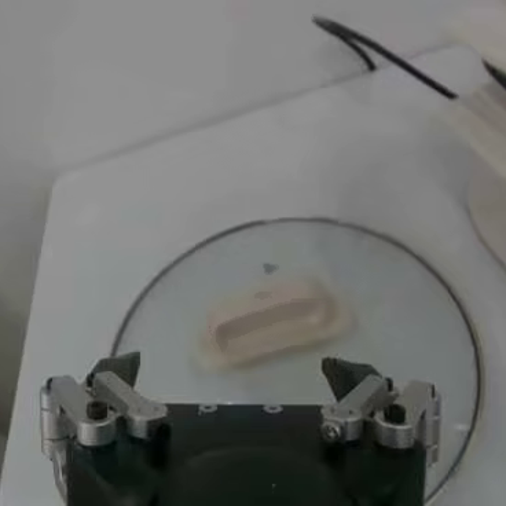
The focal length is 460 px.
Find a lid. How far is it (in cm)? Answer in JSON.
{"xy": [396, 327], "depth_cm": 32.9}
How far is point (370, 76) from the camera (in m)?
0.567
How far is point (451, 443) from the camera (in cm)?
26.9
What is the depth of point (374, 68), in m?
0.570
